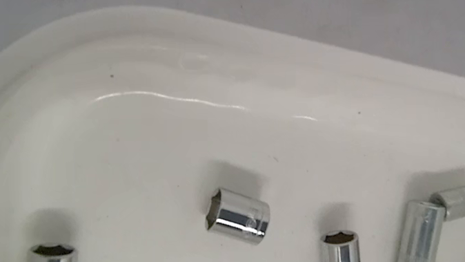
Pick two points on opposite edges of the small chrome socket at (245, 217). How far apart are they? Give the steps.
True span ≈ 2.5 cm
Edge pixels: (209, 207), (267, 224)
Span in pixels = √((267 − 209)² + (224 − 207)²) = 60 px
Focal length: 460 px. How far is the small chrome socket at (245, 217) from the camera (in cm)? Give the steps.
Depth = focal length × true span / span in pixels = 460 × 2.5 / 60 = 19.2 cm
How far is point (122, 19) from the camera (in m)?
0.10
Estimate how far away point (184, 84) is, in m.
0.17
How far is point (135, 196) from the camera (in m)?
0.17
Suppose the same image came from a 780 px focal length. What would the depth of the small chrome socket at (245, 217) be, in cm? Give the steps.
Depth = focal length × true span / span in pixels = 780 × 2.5 / 60 = 32.5 cm
